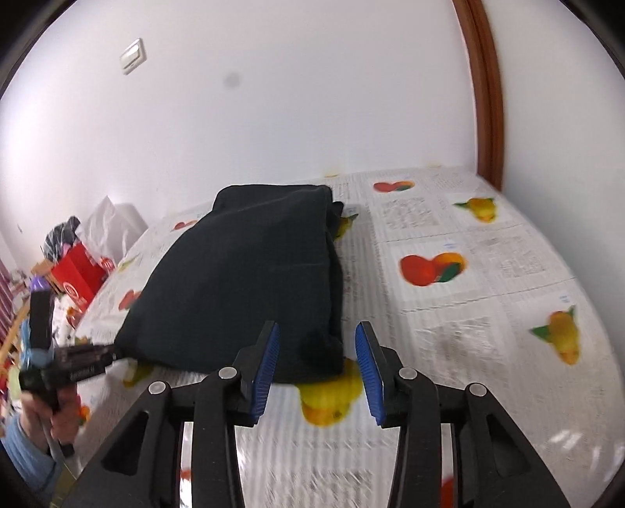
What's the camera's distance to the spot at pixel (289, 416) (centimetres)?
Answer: 16.6
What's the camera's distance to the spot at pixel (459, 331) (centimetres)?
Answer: 19.2
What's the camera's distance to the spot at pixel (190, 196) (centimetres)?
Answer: 60.0
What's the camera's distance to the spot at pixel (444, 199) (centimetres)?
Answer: 36.5
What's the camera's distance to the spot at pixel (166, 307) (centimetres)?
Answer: 22.3
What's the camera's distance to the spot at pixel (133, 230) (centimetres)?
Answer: 60.6
